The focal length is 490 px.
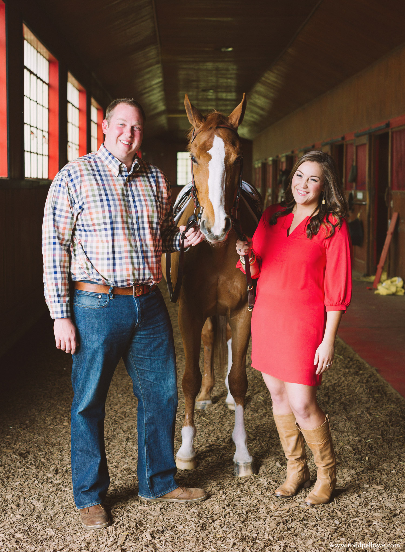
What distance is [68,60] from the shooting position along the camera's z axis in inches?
271

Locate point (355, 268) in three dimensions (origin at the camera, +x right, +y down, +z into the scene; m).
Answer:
(2.84, -0.15, 9.06)

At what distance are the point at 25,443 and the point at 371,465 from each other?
6.07 feet

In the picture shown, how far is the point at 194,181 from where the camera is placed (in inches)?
81.9

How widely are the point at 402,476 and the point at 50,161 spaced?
5.71m

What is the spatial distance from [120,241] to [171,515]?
3.84ft

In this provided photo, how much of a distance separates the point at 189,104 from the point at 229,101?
15.4 metres

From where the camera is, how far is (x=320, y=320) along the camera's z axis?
1.95m

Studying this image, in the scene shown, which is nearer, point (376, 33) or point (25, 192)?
point (25, 192)

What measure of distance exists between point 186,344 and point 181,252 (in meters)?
0.61

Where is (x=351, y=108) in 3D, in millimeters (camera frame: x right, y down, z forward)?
(2729, -3067, 8883)

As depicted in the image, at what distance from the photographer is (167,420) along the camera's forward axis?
82.0 inches

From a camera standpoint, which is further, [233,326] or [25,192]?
[25,192]

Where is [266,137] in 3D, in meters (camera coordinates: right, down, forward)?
(2.39, -5.20, 18.30)

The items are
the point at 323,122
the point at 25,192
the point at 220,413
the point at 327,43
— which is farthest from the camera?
the point at 323,122

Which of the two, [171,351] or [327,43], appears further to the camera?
[327,43]

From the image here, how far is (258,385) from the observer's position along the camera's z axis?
3656mm

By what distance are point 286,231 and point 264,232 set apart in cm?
11

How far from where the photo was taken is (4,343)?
13.8ft

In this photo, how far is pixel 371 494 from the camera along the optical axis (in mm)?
2203

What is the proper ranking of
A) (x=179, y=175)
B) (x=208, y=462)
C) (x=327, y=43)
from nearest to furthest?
(x=208, y=462), (x=327, y=43), (x=179, y=175)

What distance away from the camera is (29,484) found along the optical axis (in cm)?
229

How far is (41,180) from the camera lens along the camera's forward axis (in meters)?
5.84
